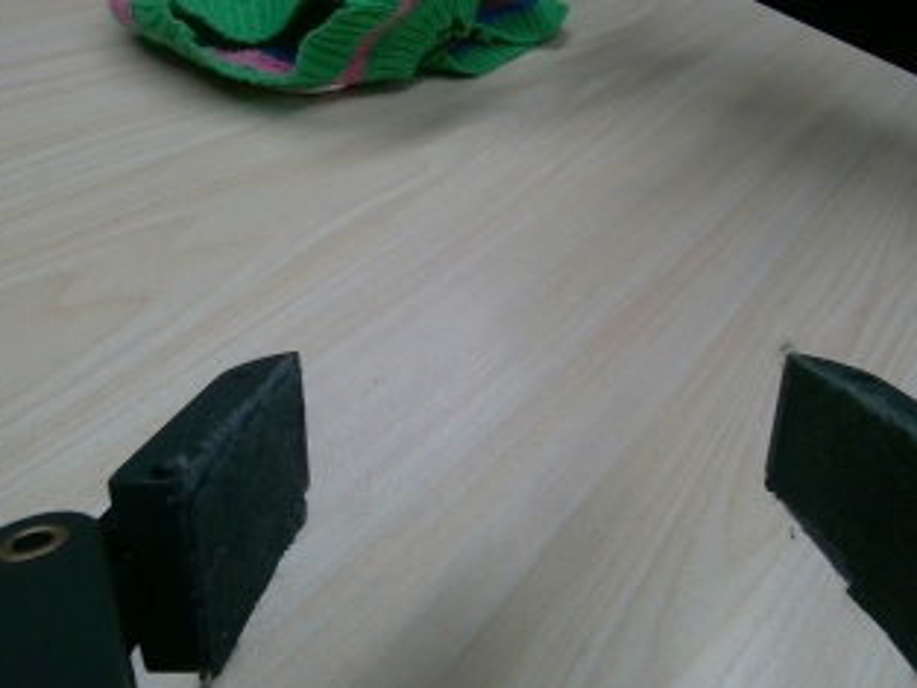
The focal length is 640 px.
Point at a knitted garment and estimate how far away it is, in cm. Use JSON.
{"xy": [265, 51], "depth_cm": 26.2}
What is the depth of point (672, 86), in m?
0.330
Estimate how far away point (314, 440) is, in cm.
16.4
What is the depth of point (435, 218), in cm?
23.0
